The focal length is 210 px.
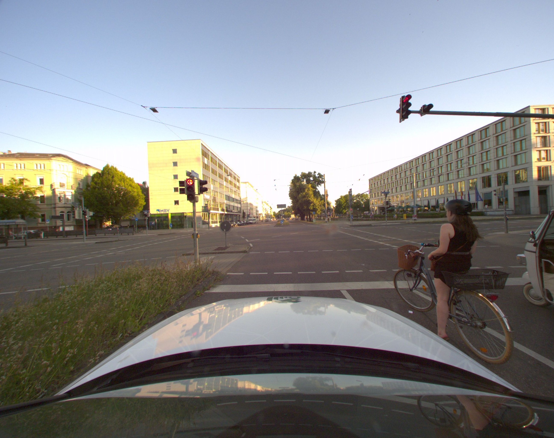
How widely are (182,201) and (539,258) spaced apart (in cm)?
5845

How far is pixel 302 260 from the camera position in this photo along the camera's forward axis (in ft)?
25.4

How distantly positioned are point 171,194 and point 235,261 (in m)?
53.6

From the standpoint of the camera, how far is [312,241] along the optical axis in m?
13.6

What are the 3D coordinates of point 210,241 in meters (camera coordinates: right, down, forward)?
(-5.58, 1.83, 16.47)

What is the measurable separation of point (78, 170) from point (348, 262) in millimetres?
66477

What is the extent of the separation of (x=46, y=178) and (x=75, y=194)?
5409 mm

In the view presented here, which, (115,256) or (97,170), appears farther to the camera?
(97,170)

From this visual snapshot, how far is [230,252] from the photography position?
994cm

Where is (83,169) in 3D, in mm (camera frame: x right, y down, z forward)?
(-48005, -11565, 50345)

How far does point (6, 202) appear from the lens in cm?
3701

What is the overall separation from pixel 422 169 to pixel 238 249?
89.9 m

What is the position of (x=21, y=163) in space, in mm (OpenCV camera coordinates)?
(-53708, -11072, 42944)

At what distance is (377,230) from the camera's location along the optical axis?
65.1ft

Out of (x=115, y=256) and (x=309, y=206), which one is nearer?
(x=115, y=256)

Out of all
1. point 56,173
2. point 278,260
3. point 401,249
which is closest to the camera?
point 401,249

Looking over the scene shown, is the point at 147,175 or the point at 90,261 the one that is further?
the point at 147,175

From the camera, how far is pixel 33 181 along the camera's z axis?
43.4m

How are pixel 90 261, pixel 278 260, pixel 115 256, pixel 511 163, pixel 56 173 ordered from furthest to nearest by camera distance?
pixel 511 163 > pixel 56 173 > pixel 115 256 > pixel 90 261 > pixel 278 260

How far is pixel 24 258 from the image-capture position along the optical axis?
12489 mm

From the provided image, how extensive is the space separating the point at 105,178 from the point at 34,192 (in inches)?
520

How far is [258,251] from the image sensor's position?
10174 mm

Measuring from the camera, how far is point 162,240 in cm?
1944
